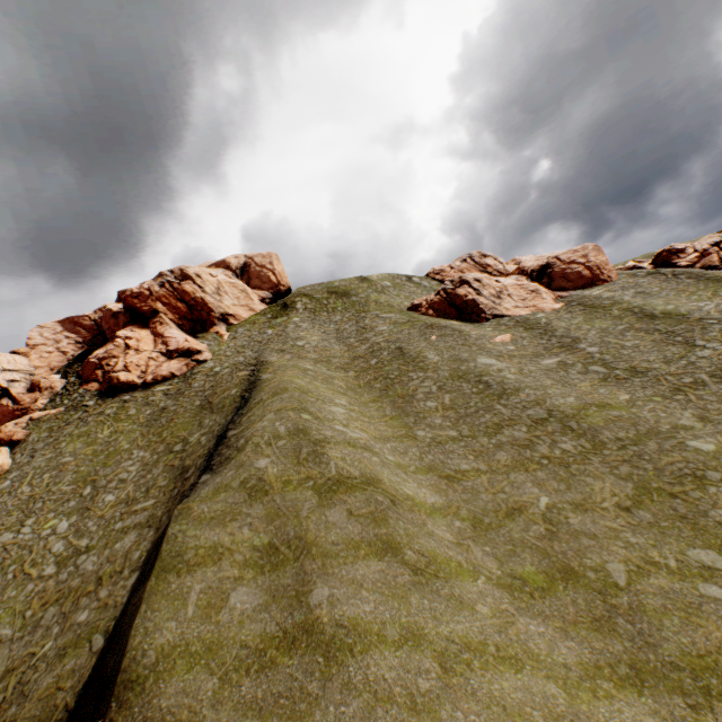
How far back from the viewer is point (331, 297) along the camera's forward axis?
57.3 m

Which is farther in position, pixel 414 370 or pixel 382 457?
pixel 414 370

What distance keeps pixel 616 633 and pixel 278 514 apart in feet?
41.8

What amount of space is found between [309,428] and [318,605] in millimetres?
10163

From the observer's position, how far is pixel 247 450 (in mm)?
19578

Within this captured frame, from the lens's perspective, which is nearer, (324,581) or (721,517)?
(324,581)

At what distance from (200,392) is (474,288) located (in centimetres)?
3460

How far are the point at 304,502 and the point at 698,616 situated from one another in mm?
14477

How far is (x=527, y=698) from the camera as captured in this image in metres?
9.68

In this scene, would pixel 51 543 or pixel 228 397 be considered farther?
pixel 228 397

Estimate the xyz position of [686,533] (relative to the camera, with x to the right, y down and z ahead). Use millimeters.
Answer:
(13284, 7022, 14734)

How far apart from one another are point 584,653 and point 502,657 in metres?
2.89

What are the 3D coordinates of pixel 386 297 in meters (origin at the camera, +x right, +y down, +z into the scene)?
(4.08, -10.26, 58.09)

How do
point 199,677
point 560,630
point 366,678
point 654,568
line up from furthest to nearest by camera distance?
point 654,568 > point 560,630 > point 199,677 > point 366,678

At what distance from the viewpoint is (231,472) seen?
60.3 ft

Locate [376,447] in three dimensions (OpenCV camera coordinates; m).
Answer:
(0.89, 5.02, 20.98)

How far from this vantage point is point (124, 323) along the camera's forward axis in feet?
161

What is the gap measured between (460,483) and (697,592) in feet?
30.5

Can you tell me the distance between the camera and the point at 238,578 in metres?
13.2

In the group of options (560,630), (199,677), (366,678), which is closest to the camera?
(366,678)

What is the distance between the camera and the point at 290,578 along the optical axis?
42.9 feet

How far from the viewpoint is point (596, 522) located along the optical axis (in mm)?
15828

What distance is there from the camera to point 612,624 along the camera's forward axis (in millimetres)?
12078
